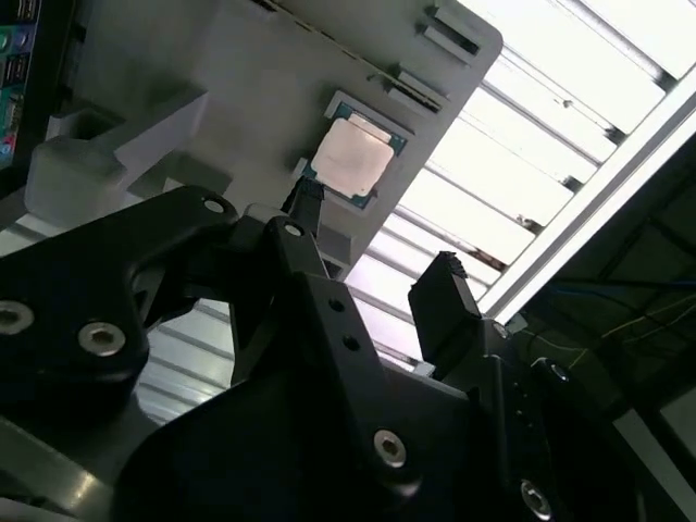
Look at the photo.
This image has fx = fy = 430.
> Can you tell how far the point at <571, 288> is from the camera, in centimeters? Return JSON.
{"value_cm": 120.0}
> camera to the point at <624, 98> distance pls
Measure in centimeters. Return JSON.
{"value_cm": 26.8}
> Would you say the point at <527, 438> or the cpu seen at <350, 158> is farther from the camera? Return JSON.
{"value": "cpu seen at <350, 158>"}
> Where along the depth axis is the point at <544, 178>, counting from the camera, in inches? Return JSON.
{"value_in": 11.6}
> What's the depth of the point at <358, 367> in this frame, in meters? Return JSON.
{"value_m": 0.076}
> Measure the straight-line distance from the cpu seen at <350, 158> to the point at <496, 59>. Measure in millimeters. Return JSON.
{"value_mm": 102}
